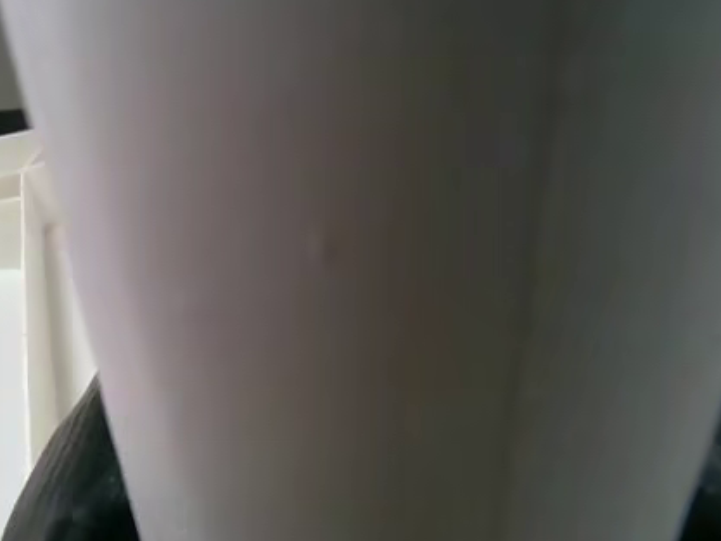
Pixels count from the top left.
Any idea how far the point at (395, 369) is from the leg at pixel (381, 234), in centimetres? 1.1 cm
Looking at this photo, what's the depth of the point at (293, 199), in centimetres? 4.8 cm
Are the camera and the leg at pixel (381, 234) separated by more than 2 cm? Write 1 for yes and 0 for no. 1
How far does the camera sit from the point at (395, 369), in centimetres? 5.3 cm
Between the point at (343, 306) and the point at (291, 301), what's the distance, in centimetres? 0.4 cm
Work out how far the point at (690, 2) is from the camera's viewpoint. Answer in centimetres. 4.7 cm
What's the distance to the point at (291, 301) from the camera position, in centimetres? 5.1 cm
